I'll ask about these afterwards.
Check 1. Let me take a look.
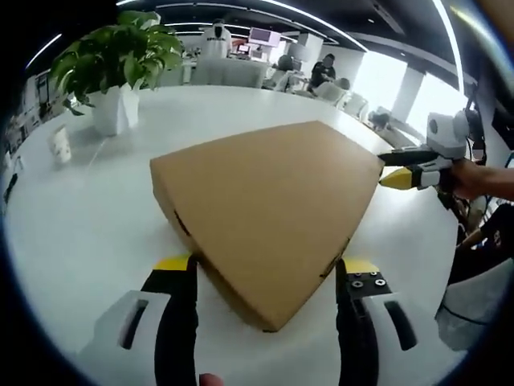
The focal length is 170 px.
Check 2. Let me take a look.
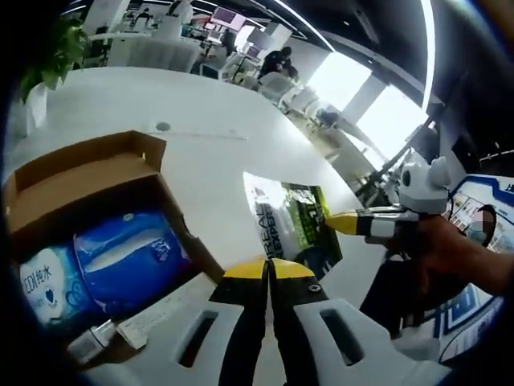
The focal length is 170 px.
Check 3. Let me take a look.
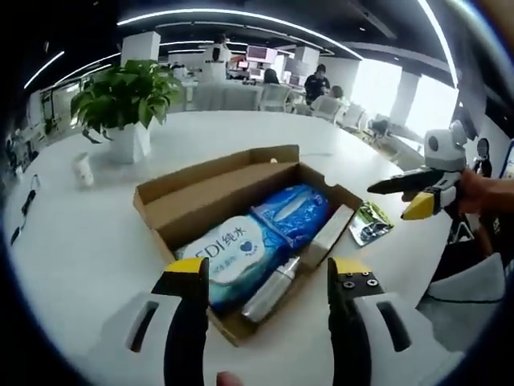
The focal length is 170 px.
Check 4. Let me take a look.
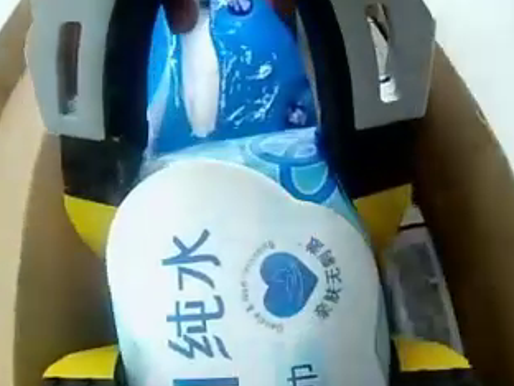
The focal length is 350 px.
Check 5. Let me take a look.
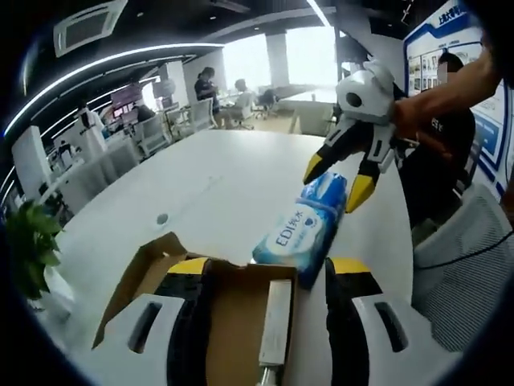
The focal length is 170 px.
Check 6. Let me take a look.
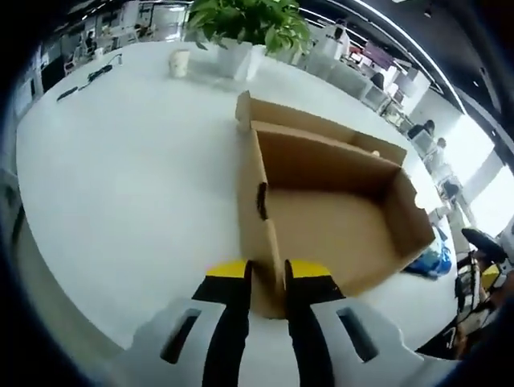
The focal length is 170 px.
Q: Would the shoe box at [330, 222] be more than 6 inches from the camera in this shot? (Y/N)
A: Y
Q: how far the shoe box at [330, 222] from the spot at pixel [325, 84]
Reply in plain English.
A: Somewhere around 33.0 inches.
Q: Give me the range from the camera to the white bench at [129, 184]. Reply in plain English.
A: Looks like 6.7 inches.
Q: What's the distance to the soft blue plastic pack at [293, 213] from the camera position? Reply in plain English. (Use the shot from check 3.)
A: Its depth is about 10.5 inches.
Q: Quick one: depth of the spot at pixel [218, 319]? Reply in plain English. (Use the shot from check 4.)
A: It's 3.3 inches away.
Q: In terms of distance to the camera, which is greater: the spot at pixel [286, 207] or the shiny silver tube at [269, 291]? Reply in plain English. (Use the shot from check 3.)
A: The spot at pixel [286, 207] is farther.
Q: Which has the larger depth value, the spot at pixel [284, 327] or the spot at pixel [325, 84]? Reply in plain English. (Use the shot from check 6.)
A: The spot at pixel [325, 84] is the farther one.
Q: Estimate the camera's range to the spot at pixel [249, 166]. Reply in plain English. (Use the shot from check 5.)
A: Estimated at 23.0 inches.
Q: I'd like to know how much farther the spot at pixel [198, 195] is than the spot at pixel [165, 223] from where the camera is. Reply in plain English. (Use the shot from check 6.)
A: 1.3 inches farther.
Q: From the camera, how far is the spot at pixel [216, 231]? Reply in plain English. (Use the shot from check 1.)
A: 3.7 inches.
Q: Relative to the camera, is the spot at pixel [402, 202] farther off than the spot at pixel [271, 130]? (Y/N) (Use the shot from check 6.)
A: Y
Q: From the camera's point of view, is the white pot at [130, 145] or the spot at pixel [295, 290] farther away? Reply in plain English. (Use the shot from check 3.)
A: the white pot at [130, 145]
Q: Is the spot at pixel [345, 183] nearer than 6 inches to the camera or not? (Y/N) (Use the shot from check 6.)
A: N
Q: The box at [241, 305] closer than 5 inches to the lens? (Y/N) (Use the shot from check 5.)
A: N
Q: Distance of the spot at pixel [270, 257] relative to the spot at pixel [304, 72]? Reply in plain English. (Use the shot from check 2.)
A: 232.8 inches
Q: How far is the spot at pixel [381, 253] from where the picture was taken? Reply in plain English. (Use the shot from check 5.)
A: Maybe 10.2 inches.
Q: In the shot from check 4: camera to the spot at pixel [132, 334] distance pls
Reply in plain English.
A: 3.5 inches from the camera.
